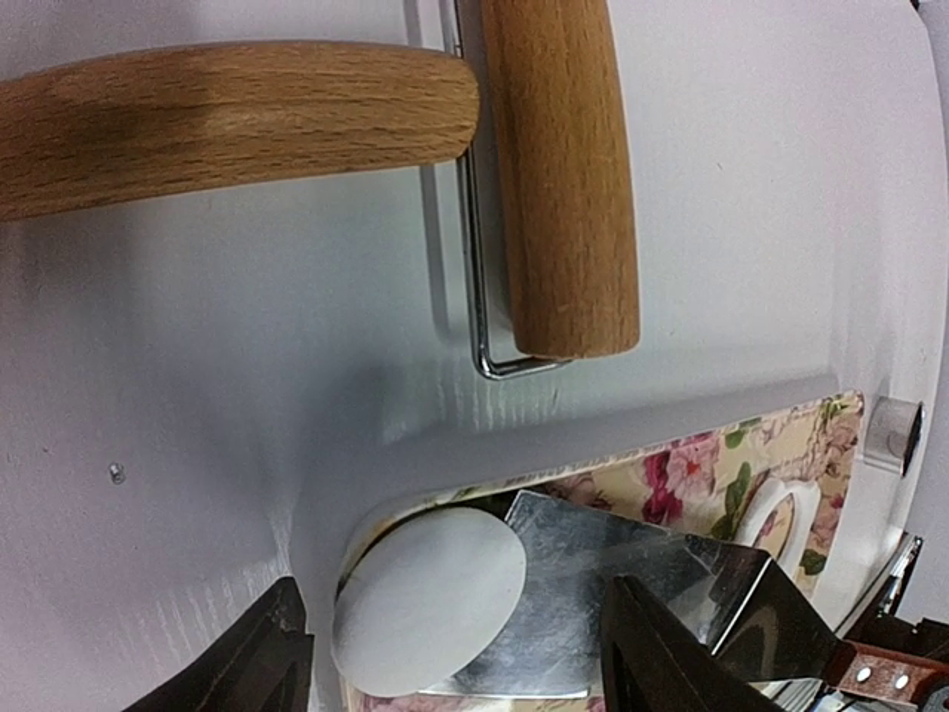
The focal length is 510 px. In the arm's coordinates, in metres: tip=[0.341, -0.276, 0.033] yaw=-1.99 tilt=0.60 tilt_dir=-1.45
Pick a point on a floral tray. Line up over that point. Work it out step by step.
Floral tray: pixel (697, 482)
Spot straight below the gripper: (439, 578)
Error right in the image ~ 0.113 m
Error up in the image ~ -0.010 m (as if seen from straight overhead; perspective puts the point's pixel above the landing spot)
Image right, in the arm's axes = (cos(yaw), sin(yaw)) = (cos(-1.99), sin(-1.99)) = (-0.407, -0.913)
Image up, in the arm's axes = (-sin(yaw), cos(yaw)) = (0.913, -0.407)
Move = error right * image right + error up * image up = 0.113 * (-0.407, -0.913) + (-0.010) * (0.913, -0.407) = (-0.055, -0.099) m
New position = tip + move = (0.341, -0.276) + (-0.055, -0.099) = (0.286, -0.375) m
Length of the move = sqrt((-0.055)**2 + (-0.099)**2) = 0.113 m
Lined up before moving (within 0.02 m)? 0.113 >= 0.02, so no
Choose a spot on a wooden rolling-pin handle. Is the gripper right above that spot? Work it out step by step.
Wooden rolling-pin handle: pixel (552, 58)
Spot straight below the gripper: (439, 578)
Error right in the image ~ 0.022 m
Error up in the image ~ 0.110 m
Image right, in the arm's axes = (cos(yaw), sin(yaw)) = (cos(-1.99), sin(-1.99)) = (-0.407, -0.913)
Image up, in the arm's axes = (-sin(yaw), cos(yaw)) = (0.913, -0.407)
Move = error right * image right + error up * image up = 0.022 * (-0.407, -0.913) + 0.110 * (0.913, -0.407) = (0.091, -0.065) m
New position = tip + move = (0.341, -0.276) + (0.091, -0.065) = (0.432, -0.341) m
Length of the move = sqrt(0.091**2 + (-0.065)**2) = 0.112 m
Lined up (within 0.02 m)? 0.112 >= 0.02, so no
